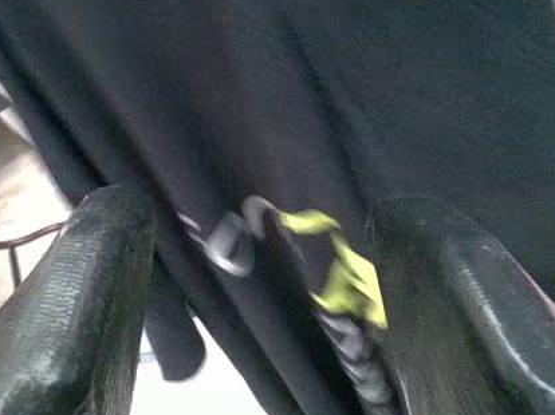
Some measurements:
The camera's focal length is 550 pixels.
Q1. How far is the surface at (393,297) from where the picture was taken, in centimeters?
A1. 9.3 centimeters

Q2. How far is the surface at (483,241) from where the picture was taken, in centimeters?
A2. 7.6 centimeters

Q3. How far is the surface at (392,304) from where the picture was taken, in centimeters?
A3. 9.4 centimeters

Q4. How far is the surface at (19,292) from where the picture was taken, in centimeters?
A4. 6.4 centimeters

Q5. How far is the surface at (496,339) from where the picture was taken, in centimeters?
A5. 6.2 centimeters

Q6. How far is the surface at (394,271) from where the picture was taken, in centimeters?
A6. 9.1 centimeters

